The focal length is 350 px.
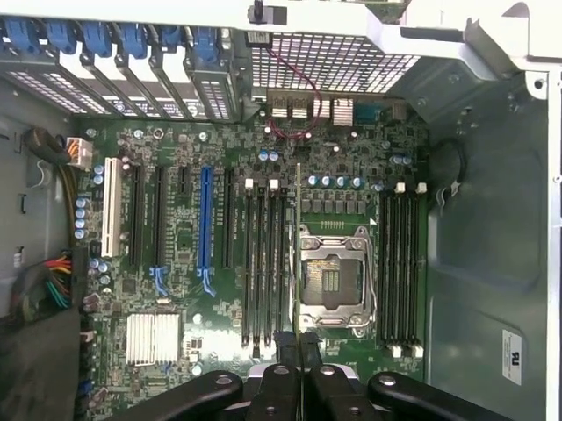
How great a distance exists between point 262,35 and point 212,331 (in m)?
0.24

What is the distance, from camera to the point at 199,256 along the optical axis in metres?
0.30

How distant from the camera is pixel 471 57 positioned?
7.62 inches

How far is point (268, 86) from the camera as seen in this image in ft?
0.92

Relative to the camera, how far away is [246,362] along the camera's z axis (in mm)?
311

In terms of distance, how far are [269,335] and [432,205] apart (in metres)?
0.19

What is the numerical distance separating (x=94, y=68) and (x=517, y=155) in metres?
0.27

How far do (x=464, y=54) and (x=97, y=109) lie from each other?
274mm

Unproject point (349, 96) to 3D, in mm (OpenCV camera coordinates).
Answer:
(58, -100, 291)

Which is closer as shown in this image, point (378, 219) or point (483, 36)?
point (483, 36)

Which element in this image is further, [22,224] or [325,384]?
[22,224]

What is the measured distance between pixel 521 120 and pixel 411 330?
0.20 metres

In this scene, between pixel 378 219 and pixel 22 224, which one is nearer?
pixel 22 224

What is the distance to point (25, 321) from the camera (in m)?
0.23

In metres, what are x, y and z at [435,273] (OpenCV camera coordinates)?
(0.142, 0.054, 0.315)

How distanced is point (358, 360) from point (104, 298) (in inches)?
9.36

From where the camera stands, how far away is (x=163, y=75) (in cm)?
22.0

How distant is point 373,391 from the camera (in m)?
0.09

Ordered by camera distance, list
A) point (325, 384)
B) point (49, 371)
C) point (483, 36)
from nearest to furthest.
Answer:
point (325, 384), point (483, 36), point (49, 371)

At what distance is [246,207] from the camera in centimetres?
31.4

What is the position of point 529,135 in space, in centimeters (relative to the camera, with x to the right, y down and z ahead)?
(14.4, -4.6, 19.7)

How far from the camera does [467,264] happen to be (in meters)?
0.27

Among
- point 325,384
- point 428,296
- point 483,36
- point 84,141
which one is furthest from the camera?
point 428,296
